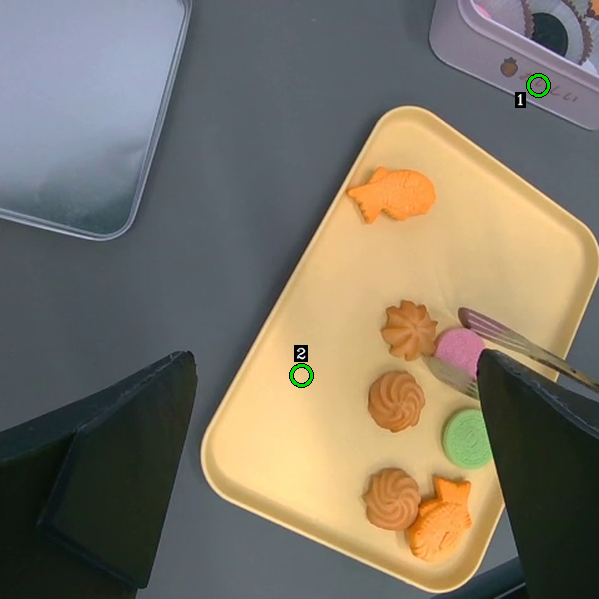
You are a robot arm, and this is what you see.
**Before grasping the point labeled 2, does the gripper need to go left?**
yes

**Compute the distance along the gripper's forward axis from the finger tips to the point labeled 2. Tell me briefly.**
Approx. 9.3 cm.

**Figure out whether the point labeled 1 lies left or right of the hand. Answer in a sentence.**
Pretty sure it's right.

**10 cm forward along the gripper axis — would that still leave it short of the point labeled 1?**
yes

